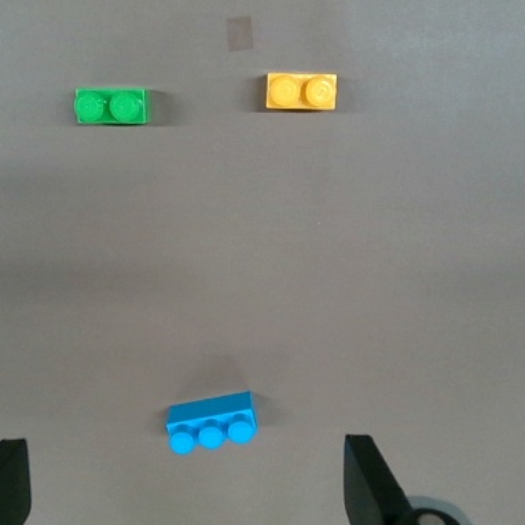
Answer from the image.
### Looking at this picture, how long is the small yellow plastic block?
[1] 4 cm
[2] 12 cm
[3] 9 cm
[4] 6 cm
[4]

